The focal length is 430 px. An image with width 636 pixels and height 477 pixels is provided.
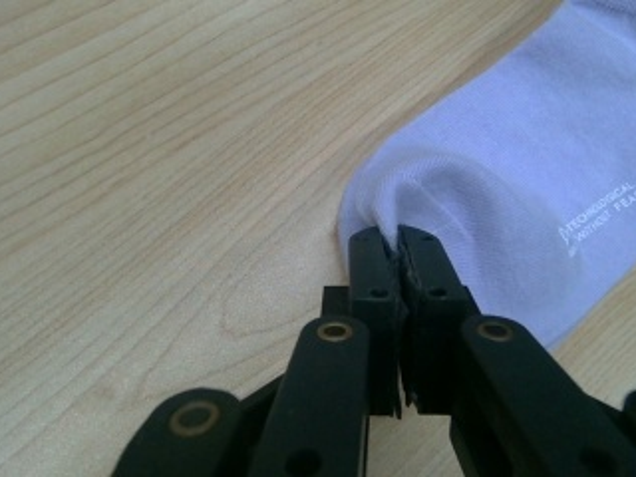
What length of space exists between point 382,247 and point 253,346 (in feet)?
0.177

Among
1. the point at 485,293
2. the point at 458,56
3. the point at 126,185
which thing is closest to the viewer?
the point at 485,293

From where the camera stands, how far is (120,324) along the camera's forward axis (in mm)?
125

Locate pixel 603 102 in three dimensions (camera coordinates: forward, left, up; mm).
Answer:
(149, -103, 49)

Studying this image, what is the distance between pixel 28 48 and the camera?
0.152 meters

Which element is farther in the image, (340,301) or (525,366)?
(340,301)

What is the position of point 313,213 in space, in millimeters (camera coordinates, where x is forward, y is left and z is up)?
(139, 1, 8)

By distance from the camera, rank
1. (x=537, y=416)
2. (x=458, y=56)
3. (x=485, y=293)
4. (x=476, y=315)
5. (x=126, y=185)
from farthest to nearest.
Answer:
(x=458, y=56)
(x=126, y=185)
(x=485, y=293)
(x=476, y=315)
(x=537, y=416)

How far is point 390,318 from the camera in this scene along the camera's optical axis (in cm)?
7.6

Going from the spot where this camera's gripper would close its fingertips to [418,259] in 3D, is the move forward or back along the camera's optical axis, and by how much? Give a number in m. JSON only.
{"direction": "back", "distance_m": 0.028}

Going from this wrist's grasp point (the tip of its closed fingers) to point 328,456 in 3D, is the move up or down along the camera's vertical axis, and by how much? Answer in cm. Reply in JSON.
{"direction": "down", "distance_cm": 1.7}

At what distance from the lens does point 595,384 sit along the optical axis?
0.127 meters

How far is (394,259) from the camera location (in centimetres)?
9.4

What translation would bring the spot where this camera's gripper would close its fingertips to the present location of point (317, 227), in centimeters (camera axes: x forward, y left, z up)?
(2.5, 1.7, 1.1)

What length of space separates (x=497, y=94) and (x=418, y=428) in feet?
0.371

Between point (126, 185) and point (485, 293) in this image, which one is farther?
point (126, 185)

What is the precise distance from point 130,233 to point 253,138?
4.9cm

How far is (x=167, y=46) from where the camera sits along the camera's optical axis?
15.6 cm

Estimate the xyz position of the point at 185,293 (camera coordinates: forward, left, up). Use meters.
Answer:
(0.129, 0.038, -0.016)

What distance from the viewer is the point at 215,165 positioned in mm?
143

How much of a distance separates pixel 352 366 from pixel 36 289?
0.106 meters

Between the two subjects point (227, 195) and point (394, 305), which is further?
point (227, 195)

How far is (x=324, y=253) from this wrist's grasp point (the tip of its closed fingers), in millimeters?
27

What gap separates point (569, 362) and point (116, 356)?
13.1 centimetres

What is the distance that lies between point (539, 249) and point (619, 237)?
0.041 m

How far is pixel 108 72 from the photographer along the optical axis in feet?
0.496

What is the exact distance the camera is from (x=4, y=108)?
0.145 metres
